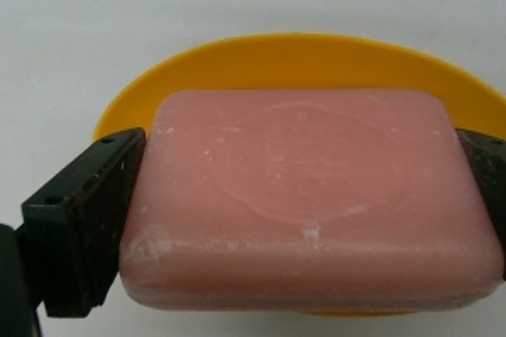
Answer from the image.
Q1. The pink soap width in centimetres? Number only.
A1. 4.8

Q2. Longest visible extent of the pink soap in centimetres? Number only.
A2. 7.2

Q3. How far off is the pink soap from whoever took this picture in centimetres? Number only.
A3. 7.2

